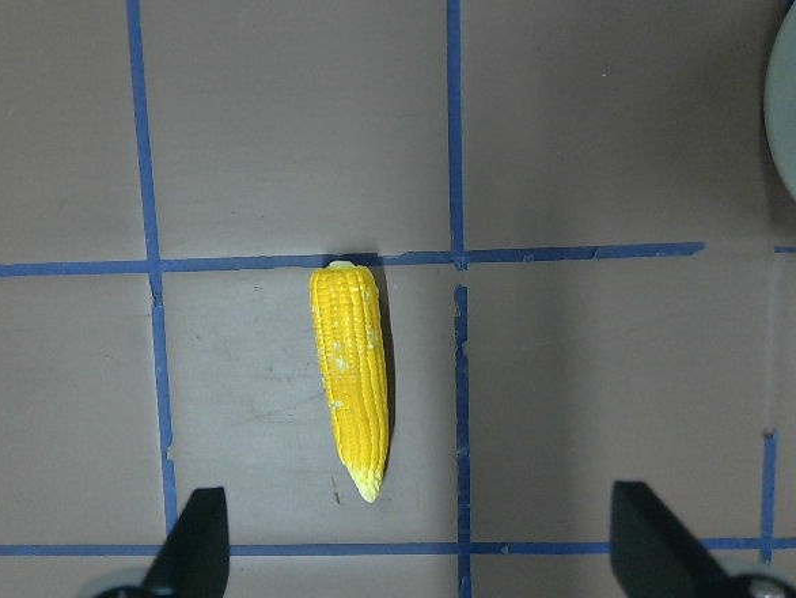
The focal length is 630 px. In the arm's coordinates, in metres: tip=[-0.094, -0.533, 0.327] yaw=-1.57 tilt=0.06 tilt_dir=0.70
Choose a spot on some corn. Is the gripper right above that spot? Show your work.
Corn: pixel (344, 295)
Where the gripper would land: (399, 316)
Offset right in the image ≈ -0.039 m
Offset up in the image ≈ 0.023 m
Image right, in the arm's axes = (cos(yaw), sin(yaw)) = (cos(-1.57), sin(-1.57)) = (0.001, -1.000)
Image up, in the arm's axes = (-sin(yaw), cos(yaw)) = (1.000, 0.001)
Move = offset right × image right + offset up × image up = -0.039 × (0.001, -1.000) + 0.023 × (1.000, 0.001) = (0.023, 0.039) m
New position = tip + move = (-0.094, -0.533) + (0.023, 0.039) = (-0.071, -0.494) m
Length of the move = √(0.023² + 0.039²) = 0.045 m
Lined up (within 0.02 m)? 0.045 ≥ 0.02, so no
